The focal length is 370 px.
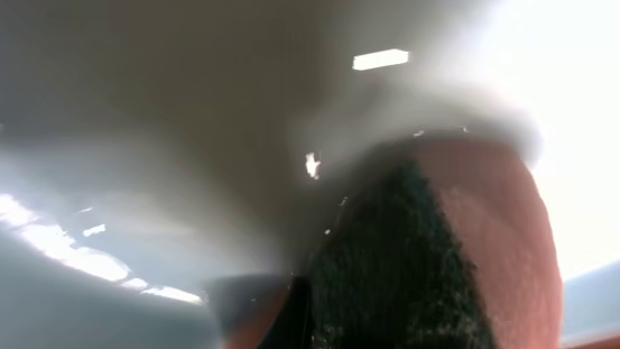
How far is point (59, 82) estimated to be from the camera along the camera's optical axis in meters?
0.064

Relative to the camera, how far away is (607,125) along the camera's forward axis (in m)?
0.075

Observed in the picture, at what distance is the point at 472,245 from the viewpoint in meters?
0.082

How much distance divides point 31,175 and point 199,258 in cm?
5.1

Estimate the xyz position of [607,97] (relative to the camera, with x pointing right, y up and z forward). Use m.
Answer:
(0.060, 0.016, 0.070)

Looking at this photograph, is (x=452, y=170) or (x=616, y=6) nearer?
(x=616, y=6)

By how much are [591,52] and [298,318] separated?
73mm

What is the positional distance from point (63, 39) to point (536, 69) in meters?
0.082

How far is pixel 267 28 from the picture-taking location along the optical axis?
6.0cm

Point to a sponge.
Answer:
[413,265]

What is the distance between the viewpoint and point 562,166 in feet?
0.275

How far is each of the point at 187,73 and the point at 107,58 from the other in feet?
0.042

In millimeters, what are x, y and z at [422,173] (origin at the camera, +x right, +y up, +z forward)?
(27, 0, 87)

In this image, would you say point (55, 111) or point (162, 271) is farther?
point (162, 271)

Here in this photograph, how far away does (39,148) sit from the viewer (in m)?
0.075

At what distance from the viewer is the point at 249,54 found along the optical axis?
6.4cm

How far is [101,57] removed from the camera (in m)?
0.062

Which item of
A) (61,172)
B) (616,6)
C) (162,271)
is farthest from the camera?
(162,271)
